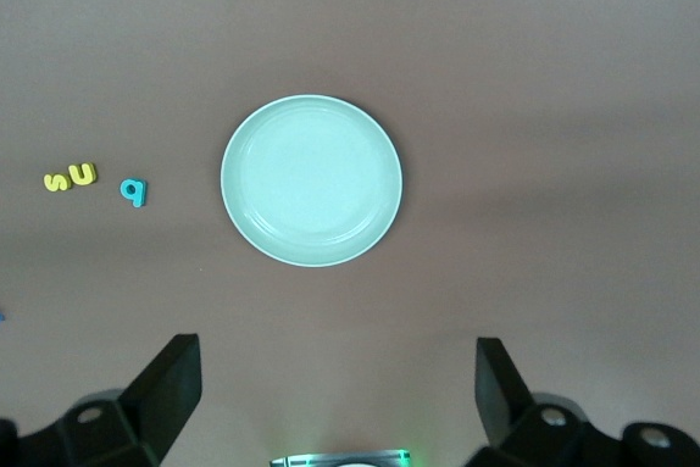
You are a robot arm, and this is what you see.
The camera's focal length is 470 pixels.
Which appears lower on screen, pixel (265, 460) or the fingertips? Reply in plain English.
In the camera image, pixel (265, 460) appears lower than the fingertips.
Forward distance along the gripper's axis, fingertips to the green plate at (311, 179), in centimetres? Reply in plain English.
The approach-axis offset between the TCP and the green plate at (311, 179) is 38.0 cm.
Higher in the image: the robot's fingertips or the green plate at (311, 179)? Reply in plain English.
In the image, the green plate at (311, 179) appears higher than the robot's fingertips.
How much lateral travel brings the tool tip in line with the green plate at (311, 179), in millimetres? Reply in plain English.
The off-center distance of the green plate at (311, 179) from the gripper centerline is 56 mm left.
